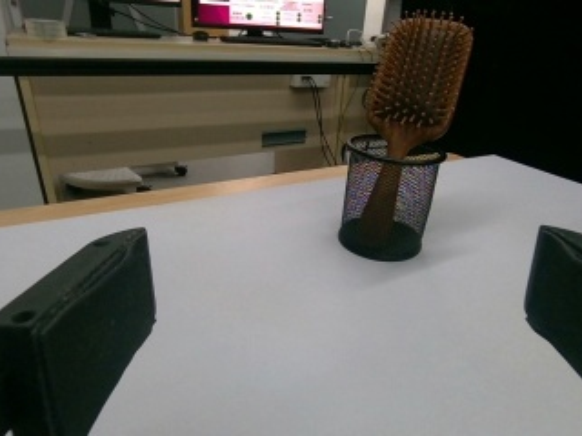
range to pixel column 462, row 117: 124 centimeters
range to pixel column 250, row 24: 174 centimeters
range to pixel column 397, row 169: 33 centimeters
range to pixel column 33, row 260: 34 centimeters
range to pixel column 488, row 229: 43 centimeters
range to pixel column 539, row 356: 26 centimeters
